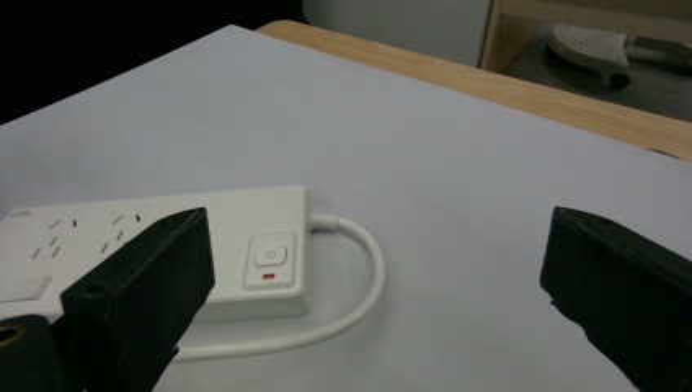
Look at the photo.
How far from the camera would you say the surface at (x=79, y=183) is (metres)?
Close to 0.300 m.
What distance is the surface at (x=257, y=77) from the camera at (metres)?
Roughly 0.411 m.
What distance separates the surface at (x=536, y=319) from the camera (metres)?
It's 0.194 m away.
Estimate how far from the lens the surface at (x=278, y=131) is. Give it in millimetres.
Approximately 334 mm.
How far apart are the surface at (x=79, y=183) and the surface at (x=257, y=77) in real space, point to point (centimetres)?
My estimate is 21.0 cm.
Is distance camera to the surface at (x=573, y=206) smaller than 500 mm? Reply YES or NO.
YES
